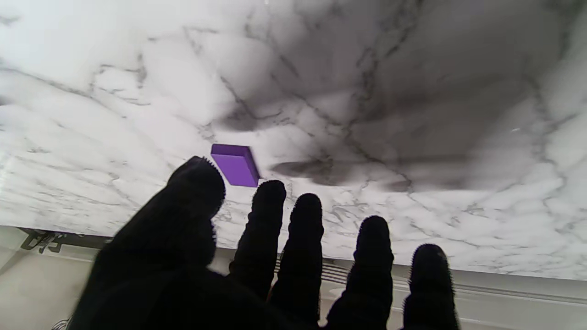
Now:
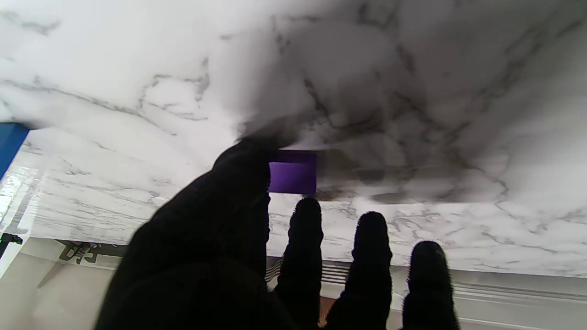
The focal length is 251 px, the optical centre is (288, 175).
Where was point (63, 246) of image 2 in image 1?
[26, 235]
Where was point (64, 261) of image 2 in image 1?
[26, 250]
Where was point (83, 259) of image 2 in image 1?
[47, 249]
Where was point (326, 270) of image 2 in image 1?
hidden
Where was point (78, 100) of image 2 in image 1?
[37, 81]
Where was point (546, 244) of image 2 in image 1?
[467, 238]
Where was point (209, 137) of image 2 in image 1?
[155, 121]
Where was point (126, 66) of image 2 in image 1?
[76, 55]
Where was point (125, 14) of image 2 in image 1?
[72, 16]
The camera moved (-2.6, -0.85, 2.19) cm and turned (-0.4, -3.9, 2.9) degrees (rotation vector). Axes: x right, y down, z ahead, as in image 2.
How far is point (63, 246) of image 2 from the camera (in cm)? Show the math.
In image 1: (26, 235)
Lens distortion: small
Without the rotation = (26, 235) rotated by (0.4, 3.9, -2.9) degrees = (63, 241)
Parallax in y = 241 − 246 = -5 px, too small to triangulate
Depth ≈ 80.1 cm
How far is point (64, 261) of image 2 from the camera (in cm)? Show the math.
In image 1: (26, 250)
Lens distortion: small
Without the rotation = (26, 250) rotated by (0.4, 3.9, -2.9) degrees = (64, 255)
Parallax in y = 255 − 261 = -6 px, too small to triangulate
Depth ≈ 77.2 cm
